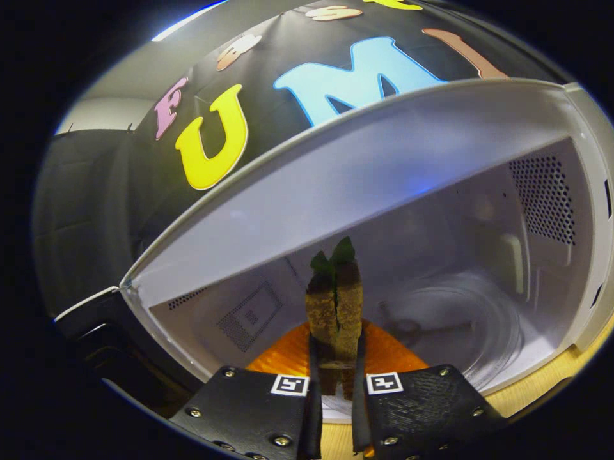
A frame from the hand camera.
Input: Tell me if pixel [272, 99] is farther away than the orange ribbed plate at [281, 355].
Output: Yes.
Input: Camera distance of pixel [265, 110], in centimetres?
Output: 41.4
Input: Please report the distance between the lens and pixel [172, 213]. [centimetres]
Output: 59.4
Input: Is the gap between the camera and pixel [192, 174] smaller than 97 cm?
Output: Yes.
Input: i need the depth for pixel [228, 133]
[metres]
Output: 0.460
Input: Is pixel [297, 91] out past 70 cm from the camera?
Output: No.
